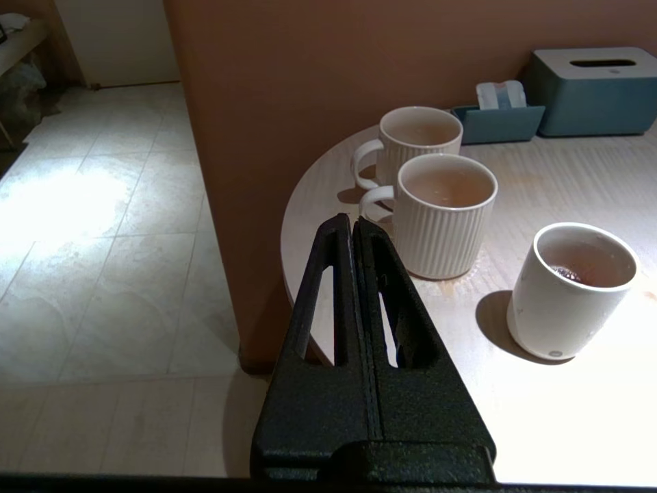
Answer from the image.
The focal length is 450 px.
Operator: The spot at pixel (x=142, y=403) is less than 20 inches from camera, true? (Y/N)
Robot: N
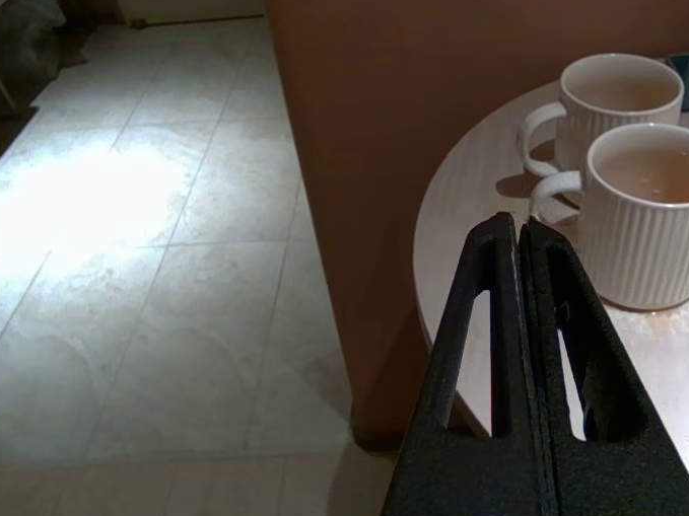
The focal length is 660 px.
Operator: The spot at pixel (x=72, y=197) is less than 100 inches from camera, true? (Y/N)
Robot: Y
